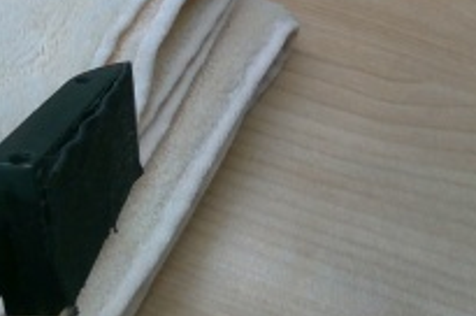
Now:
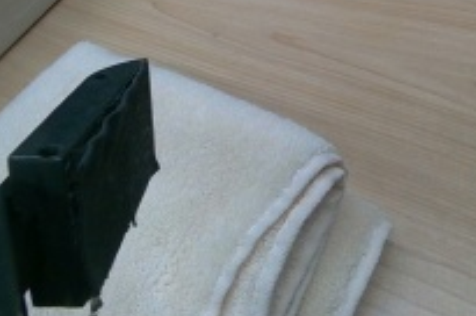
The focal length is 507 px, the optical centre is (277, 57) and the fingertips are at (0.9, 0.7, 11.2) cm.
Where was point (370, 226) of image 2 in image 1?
[273, 20]
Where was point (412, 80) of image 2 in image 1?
out of view
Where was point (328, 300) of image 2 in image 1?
[224, 82]
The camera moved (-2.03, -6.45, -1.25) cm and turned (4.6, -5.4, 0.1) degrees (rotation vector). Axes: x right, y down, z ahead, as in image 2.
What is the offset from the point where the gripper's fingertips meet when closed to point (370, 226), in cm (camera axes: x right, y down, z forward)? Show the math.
In image 1: (273, 20)
Lens distortion: small
Without the rotation = (273, 20) rotated by (-4.6, 5.4, -0.1) degrees = (321, 61)
Parallax in y = 61 - 226 = -165 px
Pixels from centre = 61 - 57 = 4 px
Depth = (focal length * move down - pixels from centre * move ahead) / parallax = (507 * (-6.45) - 4 * (-1.25)) / (-165) = (-3270.15 - (-5)) / (-165) = -3265.15 / (-165) = 19.8 cm
Right of the camera = (x - centre x) * depth / focal length = (370 - 277) * 19.8 / 507 = 3.6 cm
Down from the camera = (y - centre y) * depth / focal length = (226 - 57) * 19.8 / 507 = 6.6 cm
From the fingertips = (right, down, depth) - fingertips = (3.6, 6.6, 19.8) - (0.9, 0.7, 11.2) = (2.7, 5.9, 8.6) cm
Between the fingers? no
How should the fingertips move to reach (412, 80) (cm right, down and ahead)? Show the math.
In image 1: out of view, so can't triangulate
Depth by eye: about 26.6 cm
Right of the camera = (x - centre x) * depth / focal length = (412 - 277) * 26.6 / 507 = 7.1 cm
Down from the camera = (y - centre y) * depth / focal length = (80 - 57) * 26.6 / 507 = 1.2 cm
From the fingertips = (right, down, depth) - fingertips = (7.1, 1.2, 26.6) - (0.9, 0.7, 11.2) = (6.2, 0.5, 15.4) cm
Between the fingers? no
